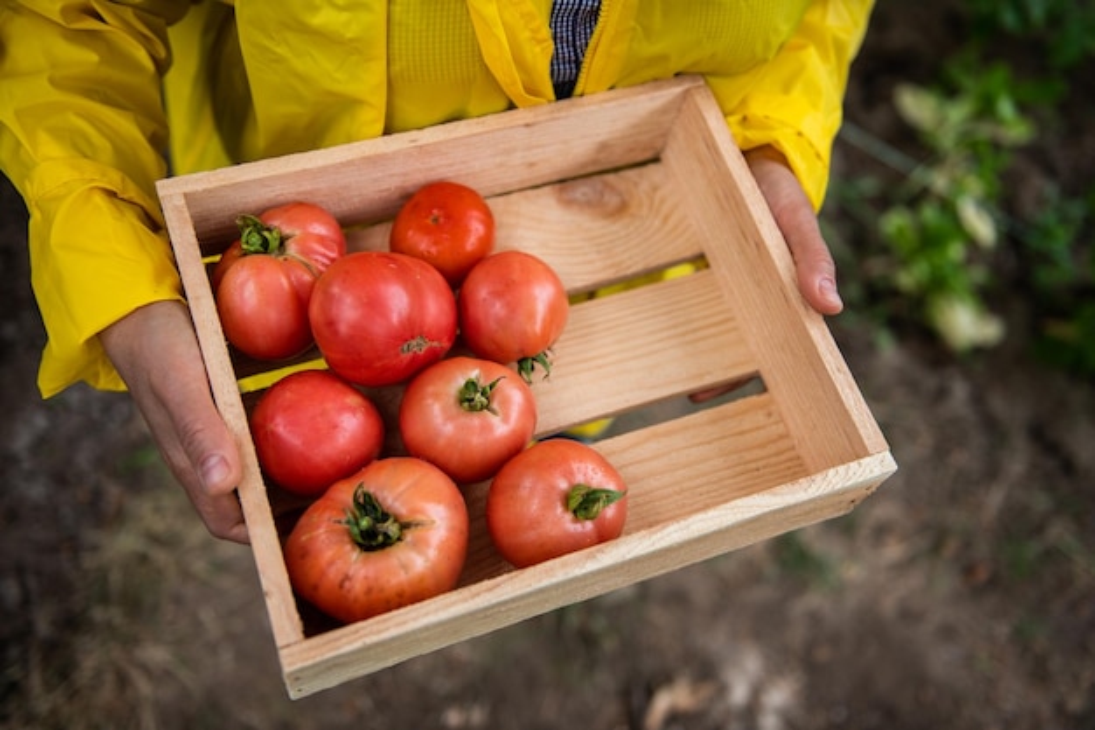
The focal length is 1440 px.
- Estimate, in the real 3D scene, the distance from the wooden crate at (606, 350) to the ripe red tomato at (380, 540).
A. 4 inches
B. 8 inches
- B.
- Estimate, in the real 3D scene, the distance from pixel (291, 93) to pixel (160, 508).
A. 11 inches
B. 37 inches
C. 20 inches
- C.
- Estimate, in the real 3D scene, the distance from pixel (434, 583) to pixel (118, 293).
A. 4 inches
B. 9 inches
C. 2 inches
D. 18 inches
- B.
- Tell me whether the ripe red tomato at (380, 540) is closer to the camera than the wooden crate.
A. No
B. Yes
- B.
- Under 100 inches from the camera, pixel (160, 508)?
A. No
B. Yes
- B.
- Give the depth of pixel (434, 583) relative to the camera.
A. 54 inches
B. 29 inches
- B.
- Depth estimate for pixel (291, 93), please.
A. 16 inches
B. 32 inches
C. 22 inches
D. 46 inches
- B.
